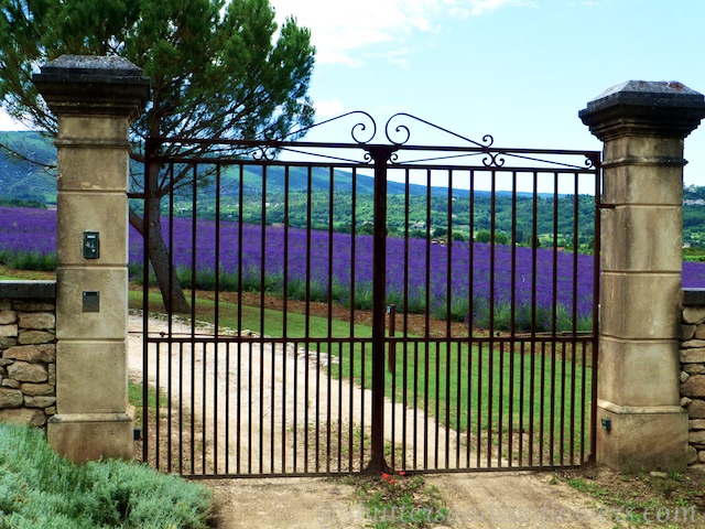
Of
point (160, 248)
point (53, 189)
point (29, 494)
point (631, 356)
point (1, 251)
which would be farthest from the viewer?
point (53, 189)

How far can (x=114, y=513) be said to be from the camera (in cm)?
449

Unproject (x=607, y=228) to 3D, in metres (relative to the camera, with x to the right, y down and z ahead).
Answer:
(2.05, -0.29, 6.14)

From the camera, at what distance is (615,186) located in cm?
605

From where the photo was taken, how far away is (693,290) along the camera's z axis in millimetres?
6012

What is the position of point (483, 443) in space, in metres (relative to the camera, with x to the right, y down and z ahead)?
(1.18, 1.62, 6.91)

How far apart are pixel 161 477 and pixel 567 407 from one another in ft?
17.2

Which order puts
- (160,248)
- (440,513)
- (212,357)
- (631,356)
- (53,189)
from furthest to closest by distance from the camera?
(53,189)
(160,248)
(212,357)
(631,356)
(440,513)

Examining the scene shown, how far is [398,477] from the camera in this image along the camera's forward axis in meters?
5.75

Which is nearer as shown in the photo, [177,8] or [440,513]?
[440,513]

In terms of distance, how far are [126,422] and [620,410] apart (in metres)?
3.72

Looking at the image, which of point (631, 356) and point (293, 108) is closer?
point (631, 356)

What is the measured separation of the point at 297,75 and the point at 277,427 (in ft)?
29.9

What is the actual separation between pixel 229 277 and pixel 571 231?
2016 centimetres

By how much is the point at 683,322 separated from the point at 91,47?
10436 mm

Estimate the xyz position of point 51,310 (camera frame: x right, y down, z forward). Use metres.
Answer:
(-2.09, 0.32, 5.30)

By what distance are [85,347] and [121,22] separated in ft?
29.4

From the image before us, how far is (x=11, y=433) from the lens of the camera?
193 inches

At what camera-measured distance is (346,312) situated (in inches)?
613

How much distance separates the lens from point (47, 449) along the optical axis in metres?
5.00

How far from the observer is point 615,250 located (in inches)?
238

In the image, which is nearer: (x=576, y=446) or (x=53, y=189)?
(x=576, y=446)

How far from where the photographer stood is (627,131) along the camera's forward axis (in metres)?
5.87
